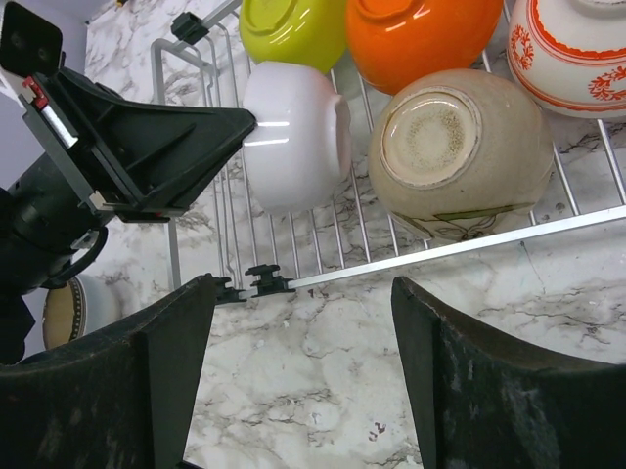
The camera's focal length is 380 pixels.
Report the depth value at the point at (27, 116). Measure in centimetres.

approx. 21.6 centimetres

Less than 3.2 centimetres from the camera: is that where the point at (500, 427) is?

no

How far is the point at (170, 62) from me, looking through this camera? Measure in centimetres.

approx. 55.7 centimetres

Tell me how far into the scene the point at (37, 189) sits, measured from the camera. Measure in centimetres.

approx. 22.9 centimetres

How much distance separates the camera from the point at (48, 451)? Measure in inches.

approx. 2.5 inches

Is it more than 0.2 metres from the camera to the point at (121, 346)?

no

